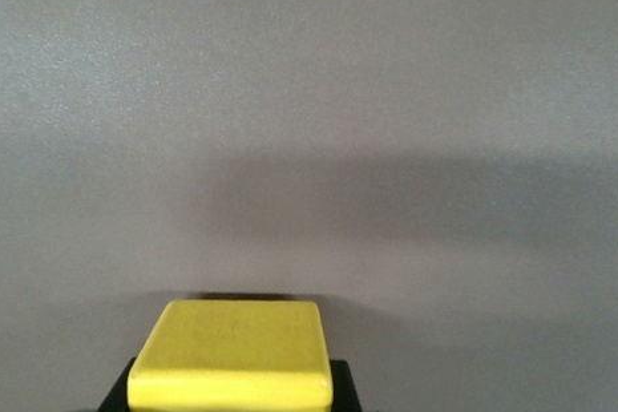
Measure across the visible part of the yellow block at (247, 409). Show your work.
True size ≈ 4.9 cm
Endpoints: (132, 409), (328, 409)
Size in pixels = 328 − 132 = 196 px
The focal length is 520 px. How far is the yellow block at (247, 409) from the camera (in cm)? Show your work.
Distance from the camera = focal length × true size / size in pixels = 520 × 4.9 / 196 = 13.0 cm
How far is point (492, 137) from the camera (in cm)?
17.1
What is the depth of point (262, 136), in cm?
17.3
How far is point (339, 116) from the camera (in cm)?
17.1
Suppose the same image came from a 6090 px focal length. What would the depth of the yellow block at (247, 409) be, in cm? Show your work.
Distance from the camera = focal length × true size / size in pixels = 6090 × 4.9 / 196 = 152.3 cm
